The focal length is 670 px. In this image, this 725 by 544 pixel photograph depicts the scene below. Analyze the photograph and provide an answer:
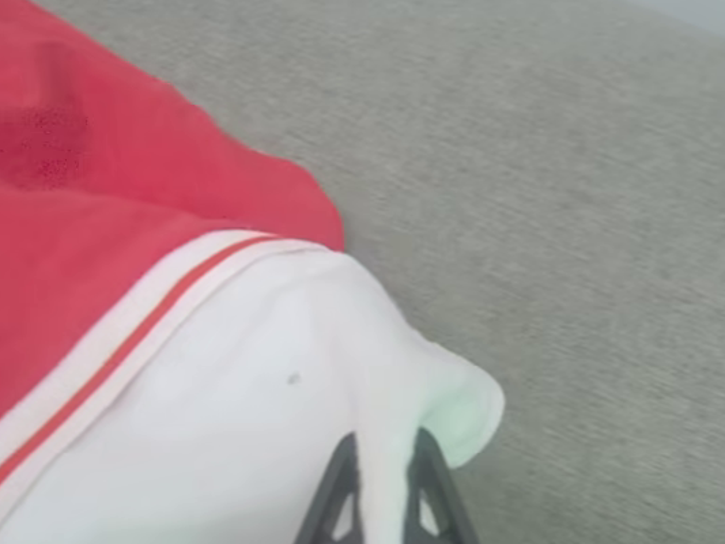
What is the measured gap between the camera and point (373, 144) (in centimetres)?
24.6

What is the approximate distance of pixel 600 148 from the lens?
9.89 inches

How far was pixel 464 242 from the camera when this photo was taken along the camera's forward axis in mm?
226

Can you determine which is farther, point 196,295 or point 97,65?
point 97,65

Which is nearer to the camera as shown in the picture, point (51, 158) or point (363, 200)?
point (51, 158)

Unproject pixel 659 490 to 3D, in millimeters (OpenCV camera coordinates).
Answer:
(86, 63, 188)

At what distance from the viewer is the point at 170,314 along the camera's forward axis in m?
0.136

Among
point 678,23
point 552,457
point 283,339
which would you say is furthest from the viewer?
point 678,23

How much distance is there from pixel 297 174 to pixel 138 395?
0.109m

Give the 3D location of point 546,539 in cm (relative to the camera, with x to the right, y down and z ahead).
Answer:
(5.1, 7.4, 18.1)

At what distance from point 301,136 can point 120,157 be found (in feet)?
0.220

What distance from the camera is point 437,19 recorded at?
285 mm

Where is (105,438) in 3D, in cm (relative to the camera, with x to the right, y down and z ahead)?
(-4.9, 3.2, 12.6)

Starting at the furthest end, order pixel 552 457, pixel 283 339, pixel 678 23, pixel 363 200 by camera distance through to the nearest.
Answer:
pixel 678 23 → pixel 363 200 → pixel 552 457 → pixel 283 339

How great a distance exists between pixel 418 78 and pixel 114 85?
112mm

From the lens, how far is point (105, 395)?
0.129 meters

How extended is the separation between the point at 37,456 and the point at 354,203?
137 mm

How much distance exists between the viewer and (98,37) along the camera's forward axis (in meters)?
0.272

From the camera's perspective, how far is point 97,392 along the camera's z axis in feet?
0.425

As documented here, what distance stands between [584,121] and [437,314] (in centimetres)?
10.3

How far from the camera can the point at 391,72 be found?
266 mm

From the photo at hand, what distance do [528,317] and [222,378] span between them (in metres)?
0.115
